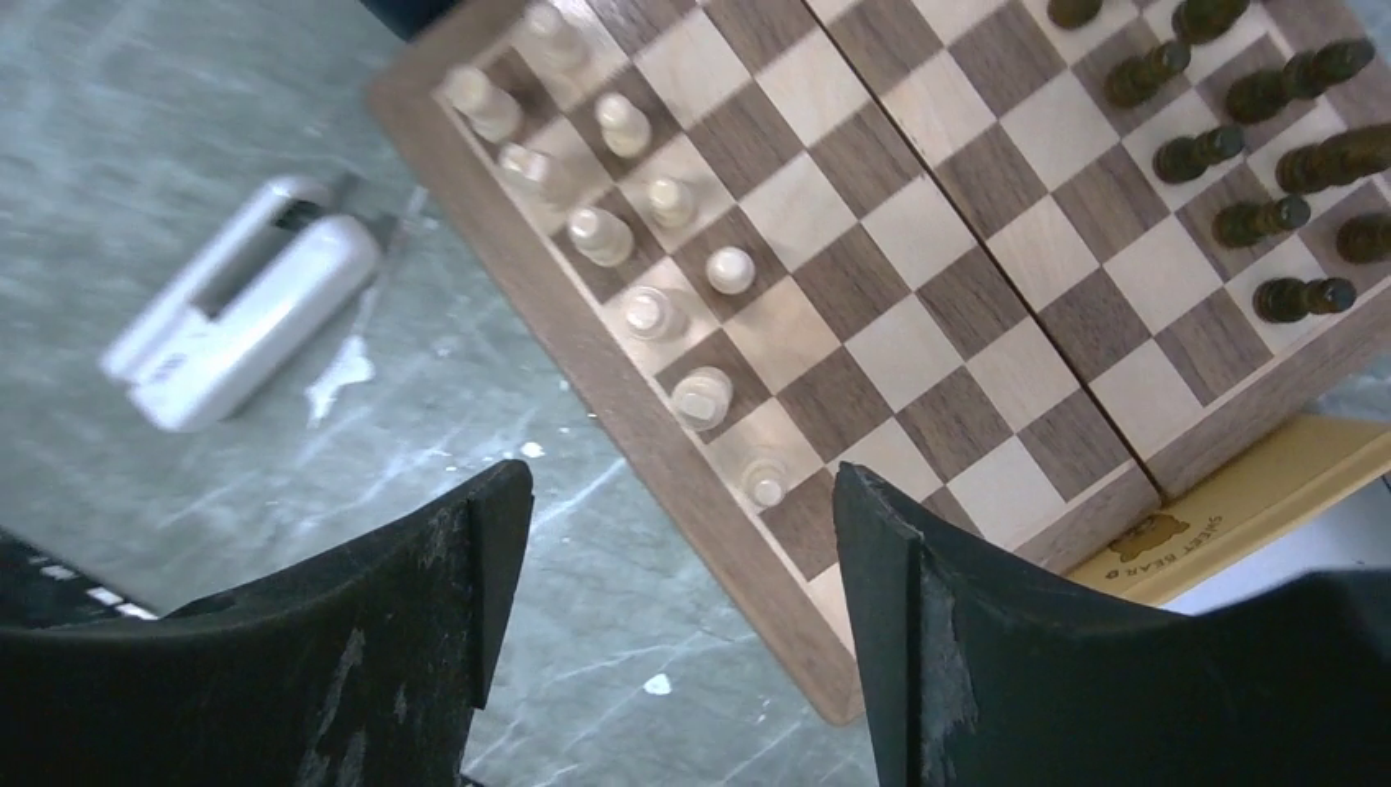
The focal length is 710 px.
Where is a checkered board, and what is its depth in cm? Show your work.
Pixel: (891, 361)
Endpoints: (653, 394), (942, 193)
Apparent span = √((942 - 653)² + (394 - 193)²) = 352 px
Real span ≈ 12.2 cm
Distance = focal length × real span / apparent span = 710 × 12.2 / 352 = 24.6 cm
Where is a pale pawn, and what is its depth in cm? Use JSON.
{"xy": [625, 127], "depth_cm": 22.6}
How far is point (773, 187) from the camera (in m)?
0.246
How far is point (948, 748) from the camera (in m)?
0.079
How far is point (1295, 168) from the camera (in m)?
0.233
